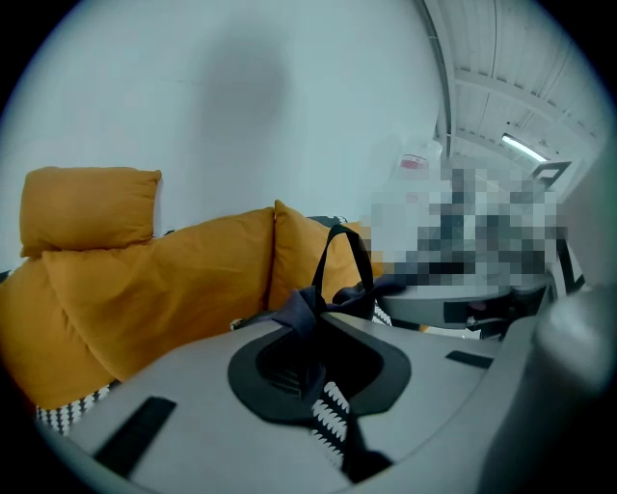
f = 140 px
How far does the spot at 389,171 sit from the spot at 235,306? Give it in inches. Somewhere around 46.9 in.
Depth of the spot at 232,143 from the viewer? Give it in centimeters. About 30.1 cm.
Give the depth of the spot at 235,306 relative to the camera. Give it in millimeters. Maybe 280 mm.
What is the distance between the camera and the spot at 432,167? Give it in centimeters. The camera is 74.6 cm from the spot at 432,167.
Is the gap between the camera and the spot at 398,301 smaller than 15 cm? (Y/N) Y.
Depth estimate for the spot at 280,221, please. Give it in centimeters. About 34.4 cm from the camera.
